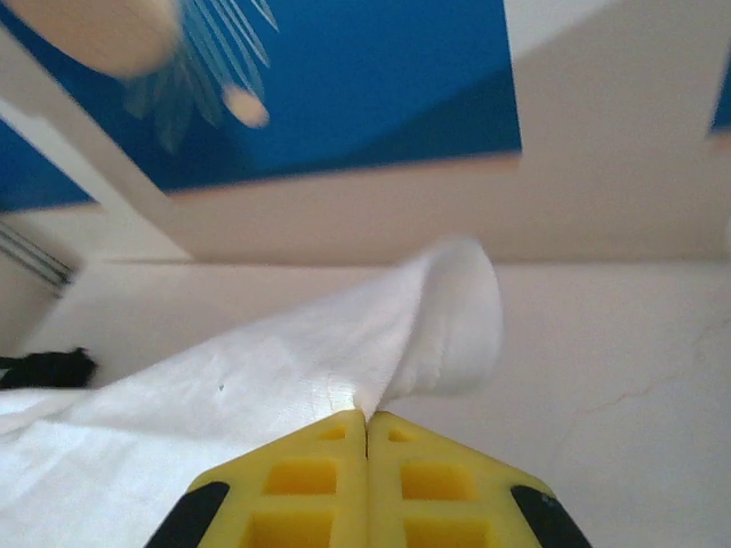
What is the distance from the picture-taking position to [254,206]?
20.16 inches

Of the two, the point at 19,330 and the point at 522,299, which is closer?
the point at 522,299

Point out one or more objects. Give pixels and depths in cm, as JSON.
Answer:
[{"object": "black cloth", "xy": [46, 368], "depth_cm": 56.4}]

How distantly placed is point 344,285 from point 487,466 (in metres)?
0.457

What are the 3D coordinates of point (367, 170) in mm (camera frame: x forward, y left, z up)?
(421, -4, 97)

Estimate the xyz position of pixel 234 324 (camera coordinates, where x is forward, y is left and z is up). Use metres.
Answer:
(0.550, 0.158, -0.062)

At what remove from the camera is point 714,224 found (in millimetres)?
368

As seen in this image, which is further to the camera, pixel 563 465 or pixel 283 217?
pixel 283 217

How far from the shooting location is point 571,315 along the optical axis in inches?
15.90

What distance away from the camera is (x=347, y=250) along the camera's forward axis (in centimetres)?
53.3

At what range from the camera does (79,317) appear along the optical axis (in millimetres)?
677

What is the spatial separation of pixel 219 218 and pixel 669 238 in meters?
0.476

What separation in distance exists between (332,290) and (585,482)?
1.019 feet

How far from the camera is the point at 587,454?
336mm

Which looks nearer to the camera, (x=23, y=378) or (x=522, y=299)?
(x=522, y=299)

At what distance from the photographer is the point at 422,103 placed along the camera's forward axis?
34.8cm

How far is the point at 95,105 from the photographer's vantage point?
0.445m
